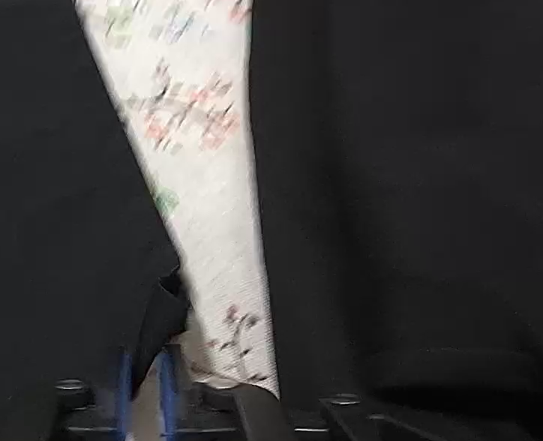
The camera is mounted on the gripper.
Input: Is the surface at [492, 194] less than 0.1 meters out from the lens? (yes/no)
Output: no
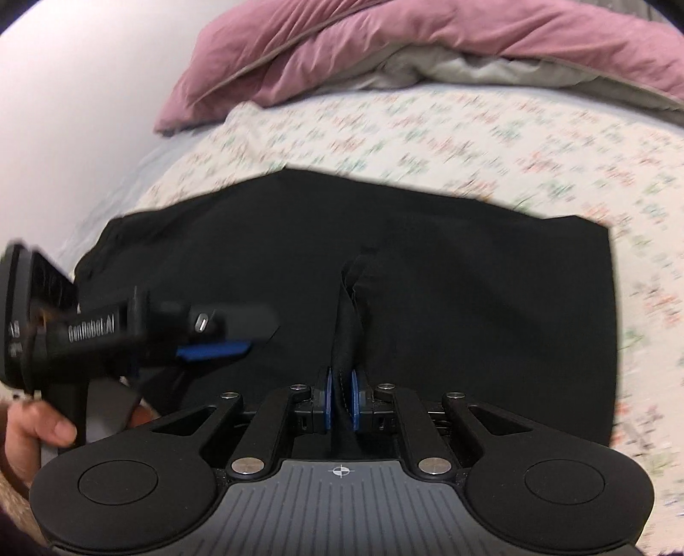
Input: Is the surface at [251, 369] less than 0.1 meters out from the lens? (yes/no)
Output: no
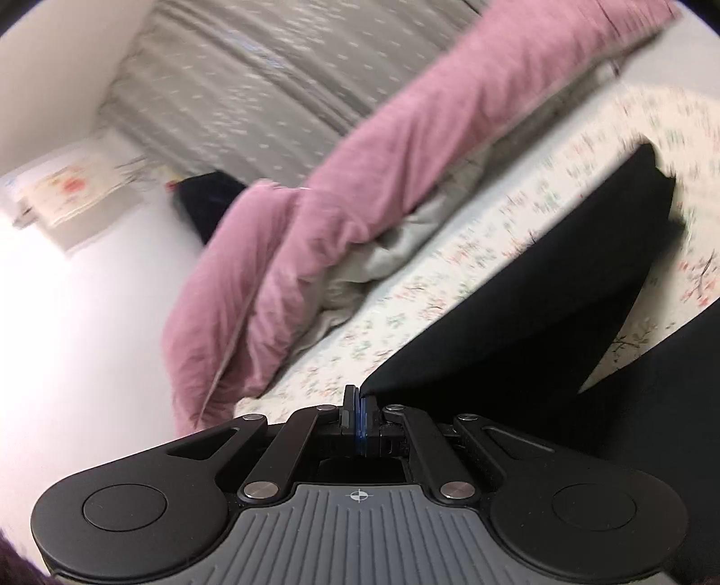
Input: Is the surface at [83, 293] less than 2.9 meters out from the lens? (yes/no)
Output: yes
